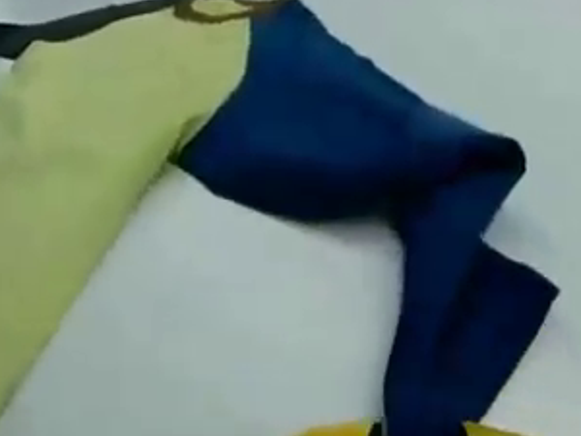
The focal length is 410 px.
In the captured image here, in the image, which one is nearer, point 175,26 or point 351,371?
point 351,371

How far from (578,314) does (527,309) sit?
26 millimetres

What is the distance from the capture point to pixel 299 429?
0.12 metres

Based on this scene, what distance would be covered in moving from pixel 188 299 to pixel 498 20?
0.36 metres

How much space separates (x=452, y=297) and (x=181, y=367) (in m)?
0.10

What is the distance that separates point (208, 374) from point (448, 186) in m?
0.12

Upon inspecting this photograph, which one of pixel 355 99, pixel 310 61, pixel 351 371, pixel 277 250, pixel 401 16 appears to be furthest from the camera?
pixel 401 16

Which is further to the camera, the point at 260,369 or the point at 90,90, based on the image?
the point at 90,90

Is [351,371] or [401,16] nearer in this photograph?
[351,371]

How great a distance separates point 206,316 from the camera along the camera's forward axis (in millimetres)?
155

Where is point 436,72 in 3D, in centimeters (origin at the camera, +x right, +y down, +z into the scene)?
(9.6, -10.2, 25.8)

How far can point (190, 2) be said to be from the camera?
384mm

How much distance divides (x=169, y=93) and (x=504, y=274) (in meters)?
0.23

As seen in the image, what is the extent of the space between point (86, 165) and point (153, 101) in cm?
6.2

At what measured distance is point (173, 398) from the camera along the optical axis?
13.4 centimetres

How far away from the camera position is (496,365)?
12.4 cm

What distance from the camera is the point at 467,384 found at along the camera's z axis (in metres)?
0.12

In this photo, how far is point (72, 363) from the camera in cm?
14.6

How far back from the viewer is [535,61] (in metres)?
0.27

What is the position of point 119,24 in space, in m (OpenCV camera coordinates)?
(-0.197, -0.201, 0.381)

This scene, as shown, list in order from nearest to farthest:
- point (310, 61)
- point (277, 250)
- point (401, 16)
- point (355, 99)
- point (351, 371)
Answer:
point (351, 371) < point (277, 250) < point (355, 99) < point (310, 61) < point (401, 16)

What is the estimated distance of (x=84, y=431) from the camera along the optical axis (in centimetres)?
12.7

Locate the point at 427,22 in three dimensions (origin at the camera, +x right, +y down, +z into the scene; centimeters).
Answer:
(11.1, -17.6, 32.0)
